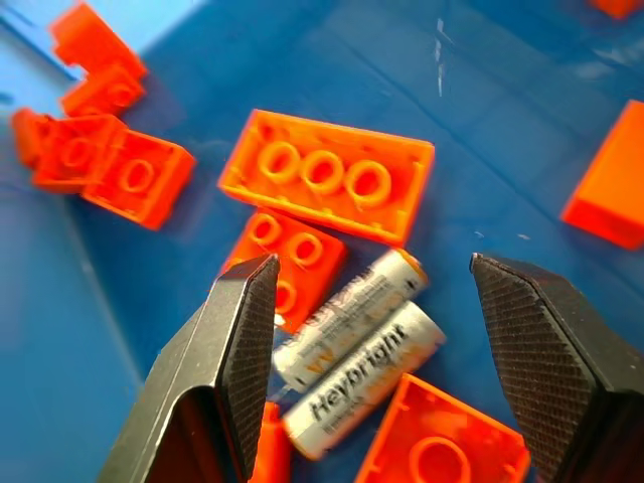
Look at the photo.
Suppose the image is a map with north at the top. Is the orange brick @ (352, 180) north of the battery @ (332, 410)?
yes
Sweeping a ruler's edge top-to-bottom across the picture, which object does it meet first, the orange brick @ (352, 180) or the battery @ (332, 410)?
the orange brick
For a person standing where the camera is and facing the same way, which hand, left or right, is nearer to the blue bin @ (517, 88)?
right
